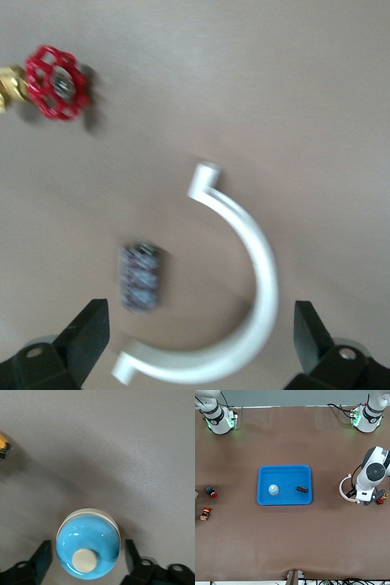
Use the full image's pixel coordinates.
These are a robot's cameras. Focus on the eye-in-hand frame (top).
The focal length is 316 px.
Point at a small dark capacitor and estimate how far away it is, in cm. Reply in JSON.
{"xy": [141, 277], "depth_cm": 23.9}
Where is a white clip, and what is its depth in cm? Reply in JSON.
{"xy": [259, 269], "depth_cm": 23.0}
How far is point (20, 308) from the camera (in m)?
0.300
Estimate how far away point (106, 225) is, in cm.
26.9
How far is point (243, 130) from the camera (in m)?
0.236
